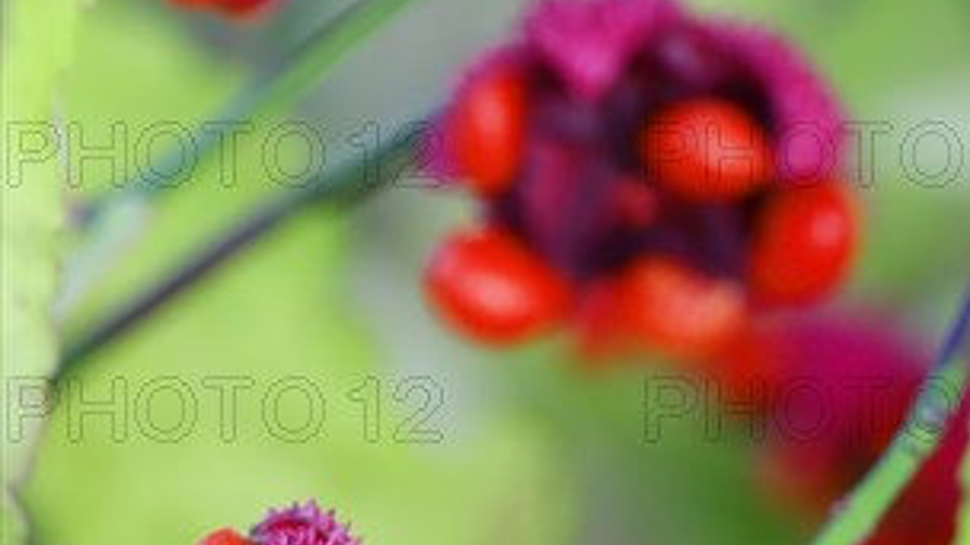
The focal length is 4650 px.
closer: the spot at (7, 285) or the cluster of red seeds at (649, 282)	the spot at (7, 285)
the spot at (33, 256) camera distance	15 cm
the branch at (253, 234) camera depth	20 cm
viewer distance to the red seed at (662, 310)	21 cm
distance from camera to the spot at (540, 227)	21 cm
